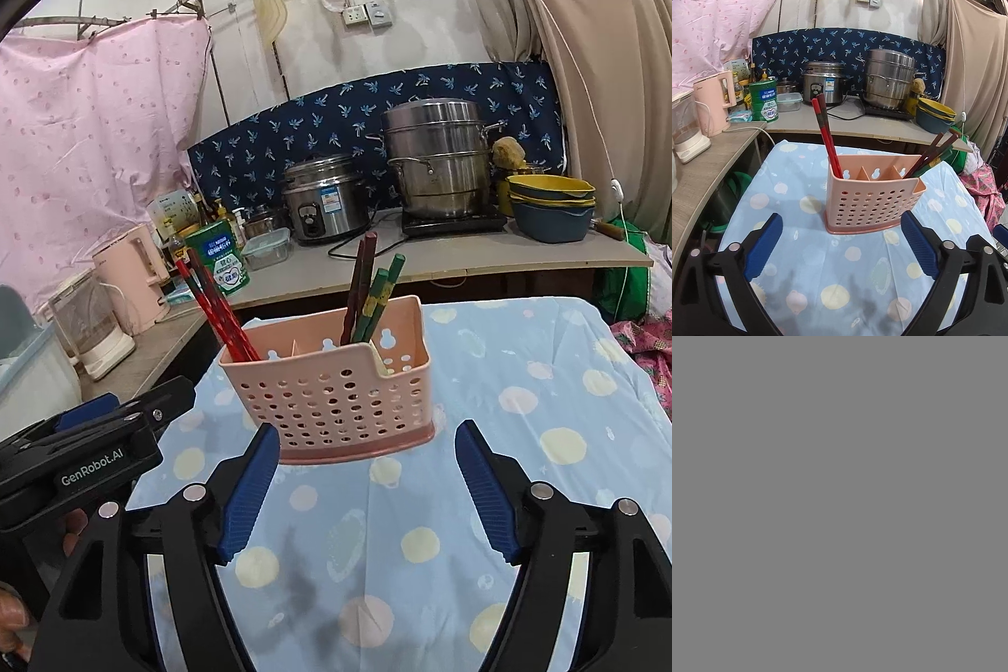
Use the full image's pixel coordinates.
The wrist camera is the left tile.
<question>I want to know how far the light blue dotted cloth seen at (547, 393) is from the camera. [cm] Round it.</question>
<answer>around 32 centimeters</answer>
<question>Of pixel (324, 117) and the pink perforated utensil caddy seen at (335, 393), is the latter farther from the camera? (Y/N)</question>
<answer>N</answer>
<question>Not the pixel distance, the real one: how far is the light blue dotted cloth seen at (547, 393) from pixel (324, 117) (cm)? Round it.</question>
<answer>around 111 centimeters</answer>
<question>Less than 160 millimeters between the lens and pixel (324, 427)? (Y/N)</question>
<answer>N</answer>
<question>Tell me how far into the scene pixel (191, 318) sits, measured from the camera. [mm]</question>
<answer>around 684 millimeters</answer>
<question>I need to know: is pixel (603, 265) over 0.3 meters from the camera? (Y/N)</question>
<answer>Y</answer>
